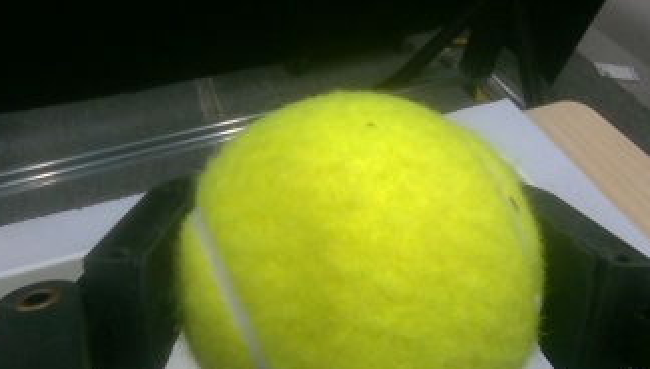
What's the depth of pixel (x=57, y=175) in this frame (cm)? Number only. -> 110.6
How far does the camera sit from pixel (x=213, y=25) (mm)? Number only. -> 1087
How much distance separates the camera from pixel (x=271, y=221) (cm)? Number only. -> 6.6
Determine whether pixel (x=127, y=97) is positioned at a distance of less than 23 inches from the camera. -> no
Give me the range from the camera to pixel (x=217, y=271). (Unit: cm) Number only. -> 6.8
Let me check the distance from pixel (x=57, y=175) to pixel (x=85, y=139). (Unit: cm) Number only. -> 13.7
